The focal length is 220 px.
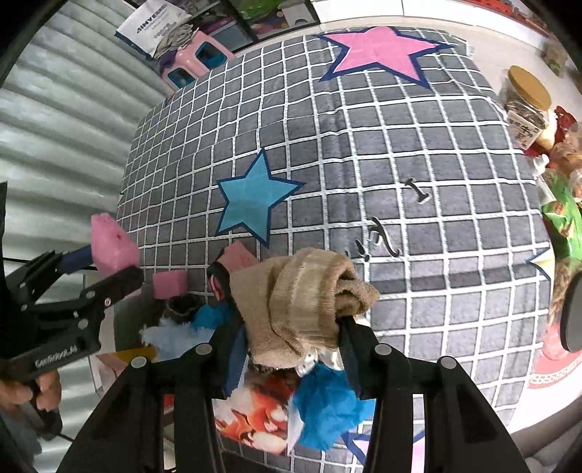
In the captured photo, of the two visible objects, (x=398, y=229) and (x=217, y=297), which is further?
(x=217, y=297)

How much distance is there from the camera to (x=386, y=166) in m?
0.220

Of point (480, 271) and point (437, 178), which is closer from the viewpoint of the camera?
point (480, 271)

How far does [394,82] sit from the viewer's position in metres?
0.221

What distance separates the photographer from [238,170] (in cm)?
29.7

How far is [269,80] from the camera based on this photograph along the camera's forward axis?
30.0cm

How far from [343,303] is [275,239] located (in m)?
0.168

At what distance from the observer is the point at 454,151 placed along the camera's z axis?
18.8 centimetres

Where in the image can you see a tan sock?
(302, 291)

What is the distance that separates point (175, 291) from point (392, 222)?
29.6 centimetres

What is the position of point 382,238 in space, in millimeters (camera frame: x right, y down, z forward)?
(90, -10, 215)

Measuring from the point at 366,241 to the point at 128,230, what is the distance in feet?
1.562

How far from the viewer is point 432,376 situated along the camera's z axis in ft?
0.201

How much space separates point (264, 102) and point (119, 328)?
408 millimetres

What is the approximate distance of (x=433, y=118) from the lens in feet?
0.651

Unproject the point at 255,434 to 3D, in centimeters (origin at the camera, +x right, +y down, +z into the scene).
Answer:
(-3.9, 19.4, 17.2)

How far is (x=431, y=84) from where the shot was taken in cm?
19.8

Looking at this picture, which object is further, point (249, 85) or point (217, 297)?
point (249, 85)
